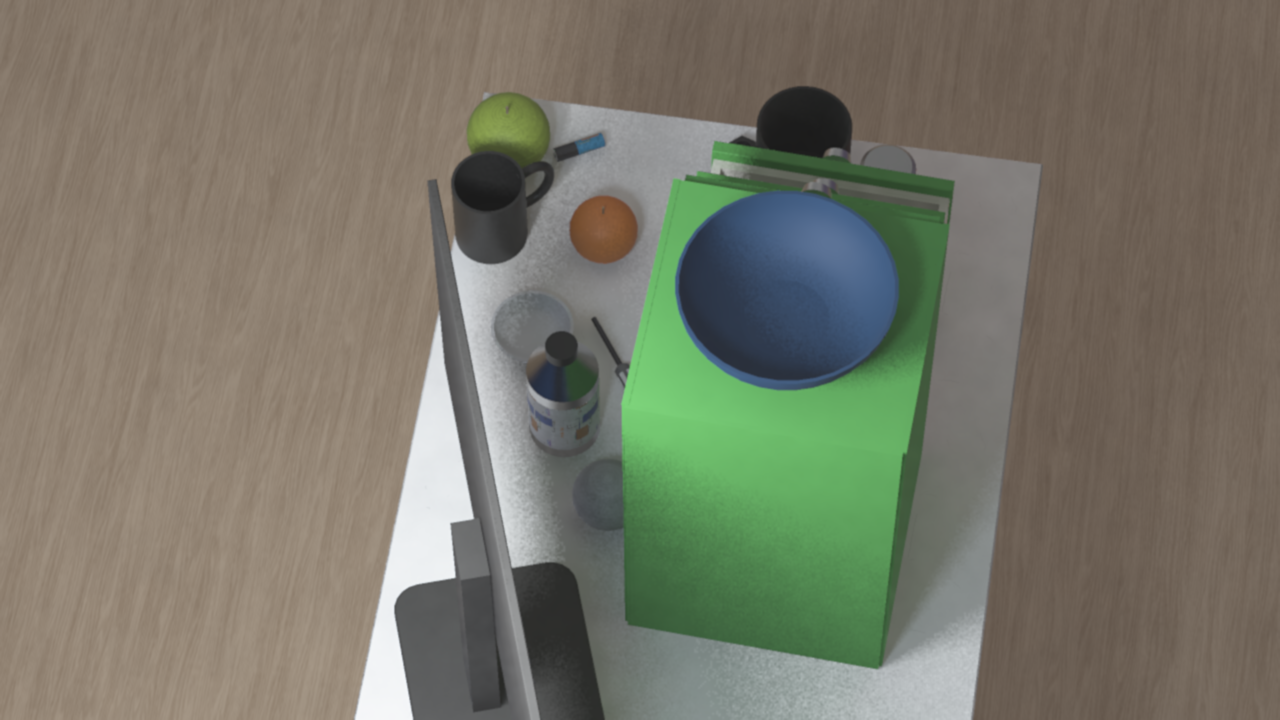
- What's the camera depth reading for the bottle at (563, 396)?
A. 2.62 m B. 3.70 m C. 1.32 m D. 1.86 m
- B.
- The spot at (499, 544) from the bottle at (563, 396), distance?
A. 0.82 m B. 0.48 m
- B.
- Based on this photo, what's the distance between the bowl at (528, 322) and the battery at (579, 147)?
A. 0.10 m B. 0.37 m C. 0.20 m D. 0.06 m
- C.
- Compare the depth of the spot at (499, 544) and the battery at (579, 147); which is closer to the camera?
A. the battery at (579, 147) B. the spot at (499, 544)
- B.
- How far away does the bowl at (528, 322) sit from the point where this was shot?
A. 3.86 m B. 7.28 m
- A.
